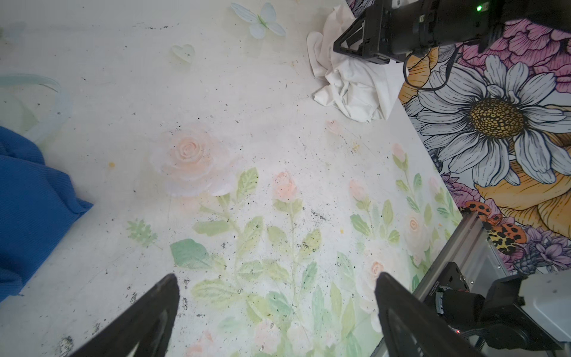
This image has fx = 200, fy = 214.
- camera depth of the white cloth: 44.5 centimetres
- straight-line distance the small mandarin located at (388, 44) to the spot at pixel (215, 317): Not in view
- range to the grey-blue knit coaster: No grey-blue knit coaster visible
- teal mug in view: No
